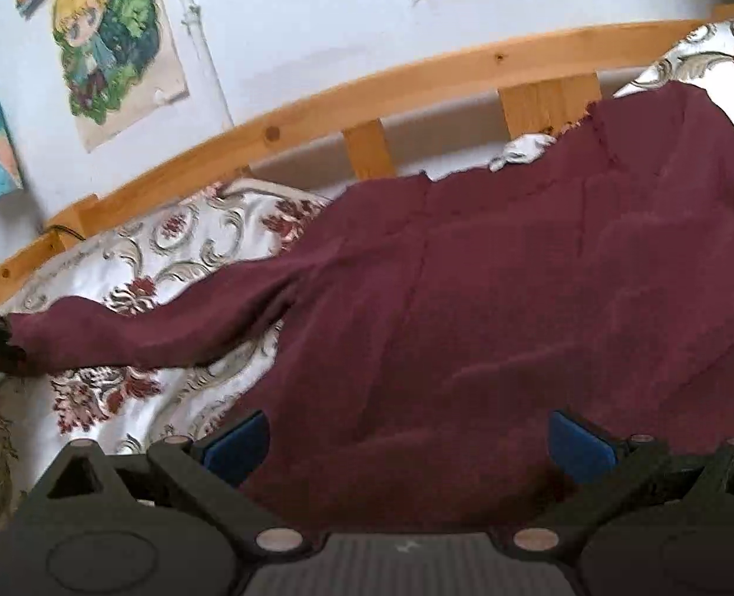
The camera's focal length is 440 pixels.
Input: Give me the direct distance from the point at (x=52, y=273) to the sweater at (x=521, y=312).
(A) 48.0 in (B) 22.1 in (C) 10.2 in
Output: B
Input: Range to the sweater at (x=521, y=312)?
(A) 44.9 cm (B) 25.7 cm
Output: B
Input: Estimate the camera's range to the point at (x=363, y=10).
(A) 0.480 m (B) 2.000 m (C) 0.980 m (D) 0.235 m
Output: A
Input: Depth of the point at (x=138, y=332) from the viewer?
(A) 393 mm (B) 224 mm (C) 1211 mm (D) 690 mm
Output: A
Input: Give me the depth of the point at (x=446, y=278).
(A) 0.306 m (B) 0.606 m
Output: A
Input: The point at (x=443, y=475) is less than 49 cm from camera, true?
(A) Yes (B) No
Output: A
